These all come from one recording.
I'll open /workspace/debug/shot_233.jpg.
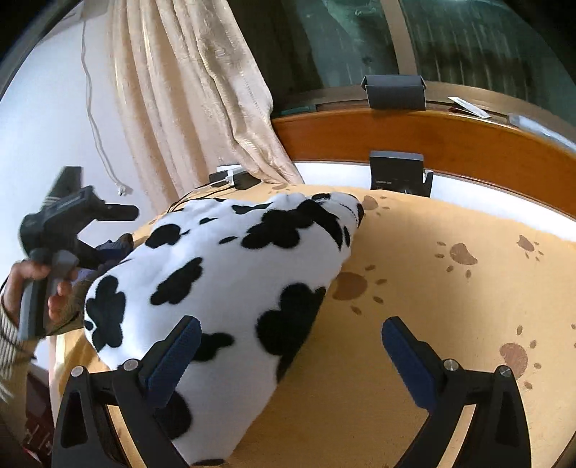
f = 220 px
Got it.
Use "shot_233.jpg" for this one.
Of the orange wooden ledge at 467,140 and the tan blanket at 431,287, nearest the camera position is the tan blanket.
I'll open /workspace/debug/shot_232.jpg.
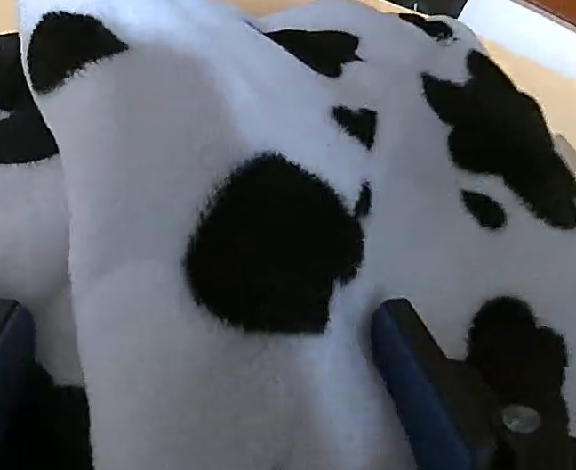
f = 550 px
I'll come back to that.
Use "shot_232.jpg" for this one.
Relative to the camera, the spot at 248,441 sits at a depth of 8.1 cm.
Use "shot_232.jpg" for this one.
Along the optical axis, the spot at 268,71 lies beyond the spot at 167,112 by 2.8 cm.
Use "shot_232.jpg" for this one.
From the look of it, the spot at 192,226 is 9.3 cm from the camera.
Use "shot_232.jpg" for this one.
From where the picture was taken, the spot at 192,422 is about 8.1 cm away.
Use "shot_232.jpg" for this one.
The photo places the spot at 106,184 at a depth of 9.5 cm.
